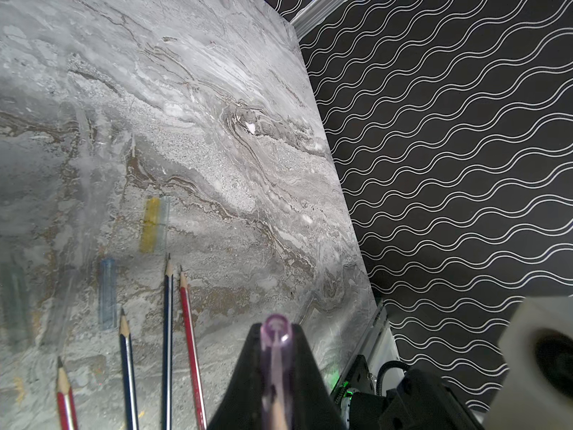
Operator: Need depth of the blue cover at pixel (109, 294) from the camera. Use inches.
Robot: Roughly 6.9 in from the viewpoint.
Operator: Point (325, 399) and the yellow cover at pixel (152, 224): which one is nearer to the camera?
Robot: Point (325, 399) sits closer.
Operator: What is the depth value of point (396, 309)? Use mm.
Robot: That's 597 mm.
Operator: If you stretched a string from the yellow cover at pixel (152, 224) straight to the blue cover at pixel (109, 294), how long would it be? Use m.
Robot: Roughly 0.059 m.
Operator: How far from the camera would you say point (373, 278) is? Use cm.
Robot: Roughly 61.9 cm.
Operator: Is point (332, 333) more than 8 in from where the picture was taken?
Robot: Yes
